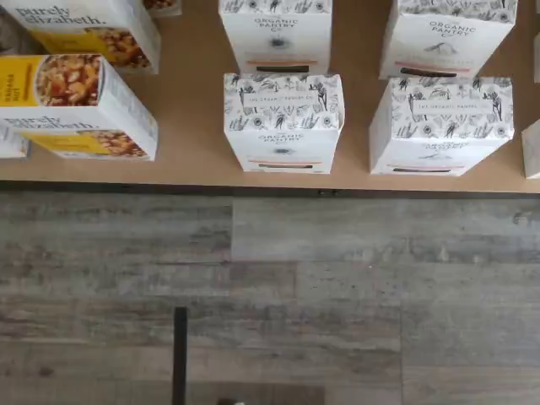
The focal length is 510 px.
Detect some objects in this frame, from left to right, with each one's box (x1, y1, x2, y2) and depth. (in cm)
1. yellow white granola box: [0, 54, 158, 160]; 51.5 cm
2. yellow white granola box: [0, 0, 161, 73]; 61.0 cm
3. white patterned box: [0, 126, 30, 159]; 68.4 cm
4. white patterned box: [219, 0, 332, 74]; 59.5 cm
5. white patterned box: [224, 73, 345, 174]; 52.2 cm
6. white patterned box: [370, 78, 515, 176]; 51.6 cm
7. white patterned box: [381, 0, 517, 78]; 57.5 cm

